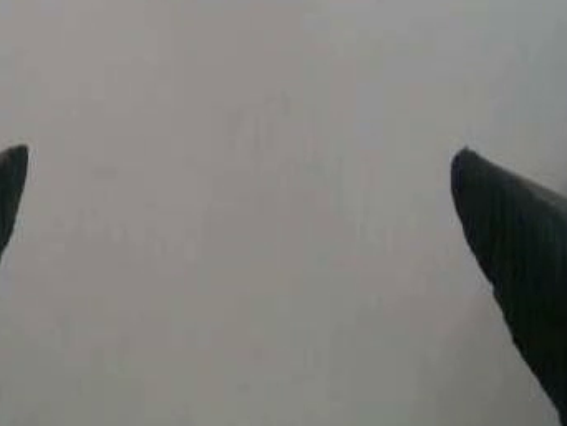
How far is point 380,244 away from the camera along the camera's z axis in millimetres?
449

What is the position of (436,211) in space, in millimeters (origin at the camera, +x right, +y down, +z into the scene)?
(117, -2, 445)

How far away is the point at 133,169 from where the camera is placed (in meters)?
0.44

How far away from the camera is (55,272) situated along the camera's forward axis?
457 mm

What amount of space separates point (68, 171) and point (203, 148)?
0.392ft

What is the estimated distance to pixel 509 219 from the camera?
0.372 feet

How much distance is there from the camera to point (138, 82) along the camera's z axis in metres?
0.43

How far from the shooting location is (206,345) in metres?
0.47

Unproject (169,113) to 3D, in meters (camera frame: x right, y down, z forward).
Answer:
(-0.093, -0.062, 0.434)

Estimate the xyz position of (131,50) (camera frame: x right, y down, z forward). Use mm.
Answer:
(-124, -100, 426)

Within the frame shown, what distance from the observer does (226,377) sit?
18.50 inches

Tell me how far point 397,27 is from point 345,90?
0.05 metres

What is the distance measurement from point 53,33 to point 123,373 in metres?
0.23

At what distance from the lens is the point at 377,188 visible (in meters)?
0.44

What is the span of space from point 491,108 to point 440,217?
7.2 cm

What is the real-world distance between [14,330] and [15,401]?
0.173ft

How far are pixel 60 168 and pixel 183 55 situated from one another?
0.13m

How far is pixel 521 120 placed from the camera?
433 mm
